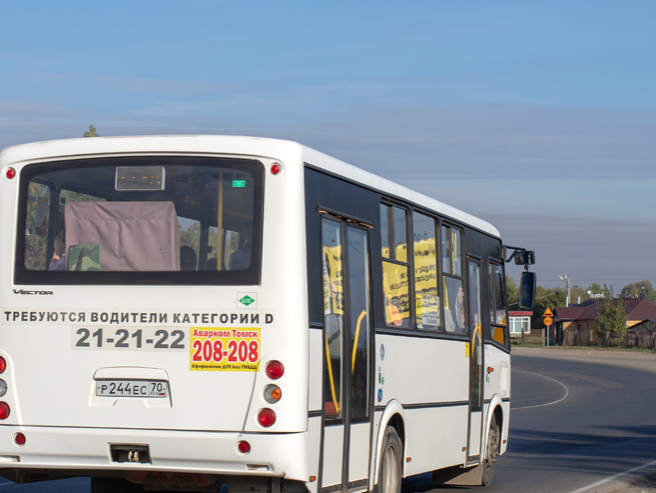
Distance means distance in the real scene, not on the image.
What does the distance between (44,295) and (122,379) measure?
0.91m

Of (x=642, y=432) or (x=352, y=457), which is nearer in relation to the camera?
(x=352, y=457)

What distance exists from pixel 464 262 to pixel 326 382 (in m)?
4.73

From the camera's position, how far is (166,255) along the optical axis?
855 cm

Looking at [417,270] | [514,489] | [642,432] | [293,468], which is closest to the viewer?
[293,468]

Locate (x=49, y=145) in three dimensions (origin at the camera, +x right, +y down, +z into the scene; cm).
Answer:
(-220, -80, 899)

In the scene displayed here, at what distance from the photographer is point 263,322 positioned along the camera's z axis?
8.24m

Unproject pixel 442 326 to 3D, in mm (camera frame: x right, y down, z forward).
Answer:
(1183, 827, 12038)

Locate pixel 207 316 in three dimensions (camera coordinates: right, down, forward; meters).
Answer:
(-0.88, 0.51, 8.34)

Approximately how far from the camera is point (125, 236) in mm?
8640

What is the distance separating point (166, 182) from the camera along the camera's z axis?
341 inches

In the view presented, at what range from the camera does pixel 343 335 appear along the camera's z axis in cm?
919

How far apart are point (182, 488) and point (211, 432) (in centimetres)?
61

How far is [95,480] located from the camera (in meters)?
9.87

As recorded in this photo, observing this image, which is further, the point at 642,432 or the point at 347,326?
the point at 642,432

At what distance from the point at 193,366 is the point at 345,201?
201 cm

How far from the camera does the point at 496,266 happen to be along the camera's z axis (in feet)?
49.1

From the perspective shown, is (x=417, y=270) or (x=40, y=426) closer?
(x=40, y=426)

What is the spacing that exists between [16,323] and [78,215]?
3.14ft

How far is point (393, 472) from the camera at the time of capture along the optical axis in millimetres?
10606

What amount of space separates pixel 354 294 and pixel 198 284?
160 centimetres

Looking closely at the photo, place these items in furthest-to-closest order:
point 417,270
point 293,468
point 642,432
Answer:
point 642,432 → point 417,270 → point 293,468

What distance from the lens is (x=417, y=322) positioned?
11216mm
